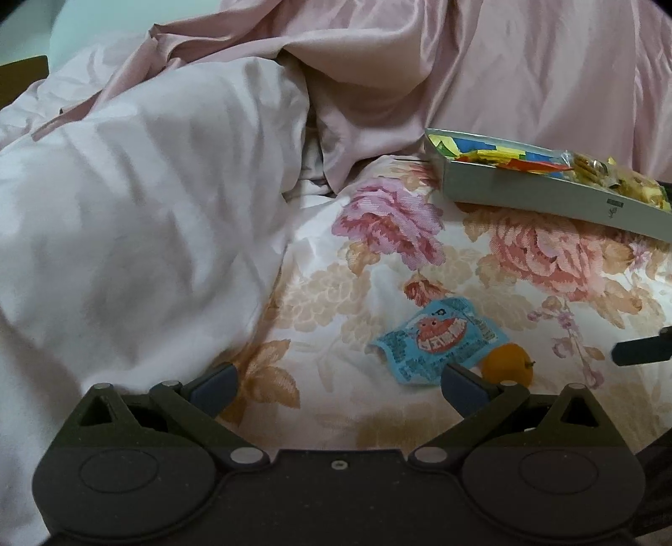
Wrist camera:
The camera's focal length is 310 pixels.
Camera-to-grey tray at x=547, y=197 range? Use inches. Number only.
9.0
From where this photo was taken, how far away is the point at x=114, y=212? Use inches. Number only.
3.9
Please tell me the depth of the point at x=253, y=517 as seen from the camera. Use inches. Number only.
1.7
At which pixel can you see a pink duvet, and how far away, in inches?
x=148, y=209, 4.6 in
